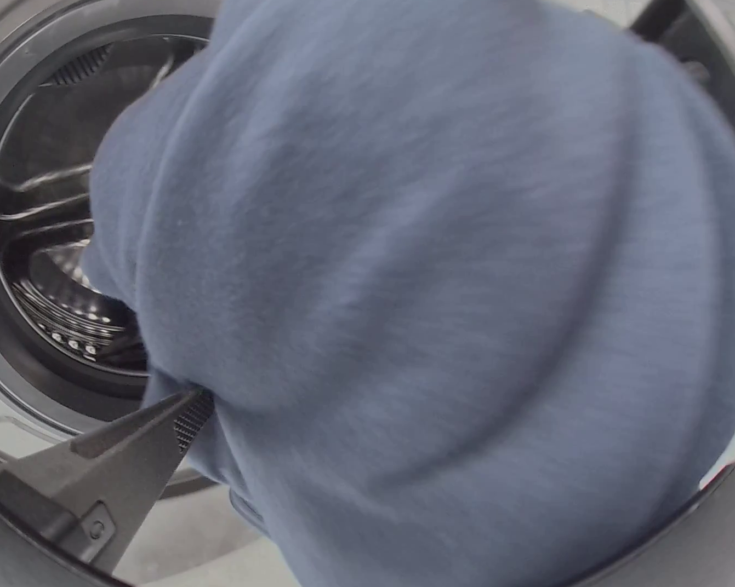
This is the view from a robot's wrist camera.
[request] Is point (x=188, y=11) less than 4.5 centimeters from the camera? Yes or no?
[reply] No.
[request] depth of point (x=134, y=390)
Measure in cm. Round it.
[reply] 20
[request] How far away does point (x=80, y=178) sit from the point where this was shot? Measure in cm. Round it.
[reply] 24
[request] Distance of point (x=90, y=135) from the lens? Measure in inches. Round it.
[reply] 9
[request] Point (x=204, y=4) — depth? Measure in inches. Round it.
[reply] 3
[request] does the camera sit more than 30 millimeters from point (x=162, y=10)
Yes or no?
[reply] Yes.
